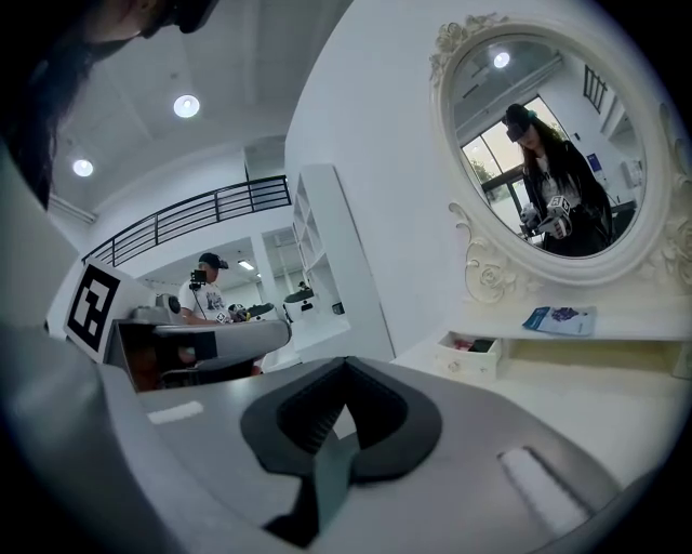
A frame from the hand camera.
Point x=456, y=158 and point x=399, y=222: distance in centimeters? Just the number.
38.2
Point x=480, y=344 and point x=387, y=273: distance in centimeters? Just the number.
63.0
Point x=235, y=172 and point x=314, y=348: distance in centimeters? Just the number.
455.4
